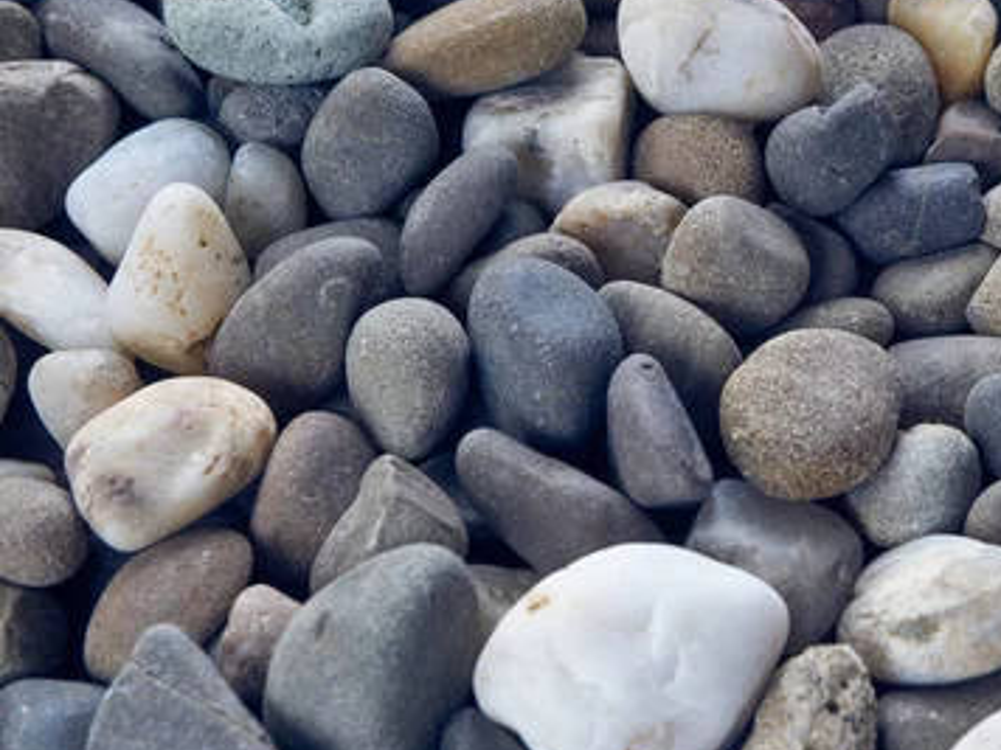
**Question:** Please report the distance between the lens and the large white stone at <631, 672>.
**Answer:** Approximately 0.476 meters.

